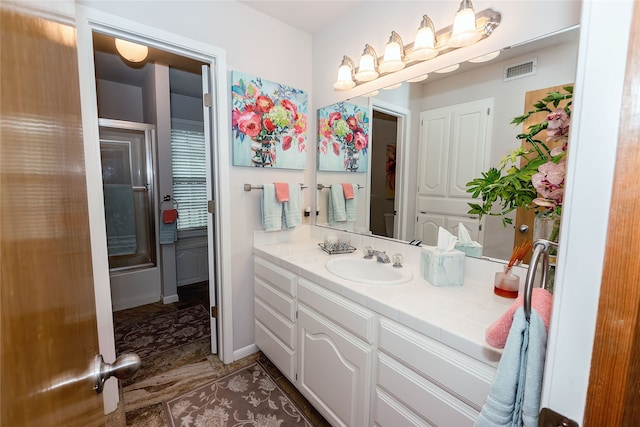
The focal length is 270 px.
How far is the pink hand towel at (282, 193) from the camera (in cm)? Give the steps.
Edge pixels: (281, 182), (281, 202)
True size ≈ 15.4 cm
Size in the image = 202 - 182 = 20 px
Distance = focal length × true size / size in the image = 270 × 15.4 / 20 = 207.9 cm
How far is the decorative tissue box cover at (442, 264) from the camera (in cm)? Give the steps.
Edge pixels: (420, 266), (464, 266)
True size ≈ 21.2 cm
Size in the image = 464 - 420 = 44 px
Distance = focal length × true size / size in the image = 270 × 21.2 / 44 = 130.1 cm
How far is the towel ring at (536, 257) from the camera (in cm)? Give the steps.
Edge pixels: (549, 240), (525, 318)
True size ≈ 16.5 cm
Size in the image = √((549 - 525)² + (318 - 240)²) = 82 px
Distance = focal length × true size / size in the image = 270 × 16.5 / 82 = 54.3 cm
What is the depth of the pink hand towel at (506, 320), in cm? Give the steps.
Edge pixels: (485, 332), (552, 305)
True size ≈ 19.7 cm
Size in the image = √((552 - 485)² + (332 - 305)²) = 72 px
Distance = focal length × true size / size in the image = 270 × 19.7 / 72 = 73.9 cm
